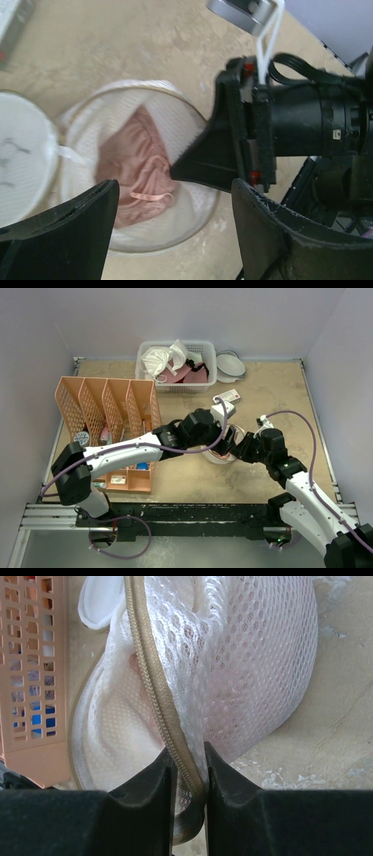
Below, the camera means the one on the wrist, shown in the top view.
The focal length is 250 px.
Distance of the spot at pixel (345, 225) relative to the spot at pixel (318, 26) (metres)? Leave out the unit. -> 0.386
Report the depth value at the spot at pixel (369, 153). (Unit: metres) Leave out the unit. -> 0.168
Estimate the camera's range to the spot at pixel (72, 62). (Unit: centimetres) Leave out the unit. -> 34.6
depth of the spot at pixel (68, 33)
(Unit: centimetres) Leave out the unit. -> 35.3
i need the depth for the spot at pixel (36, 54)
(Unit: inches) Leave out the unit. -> 13.2
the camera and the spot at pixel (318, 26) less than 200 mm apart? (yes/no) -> No
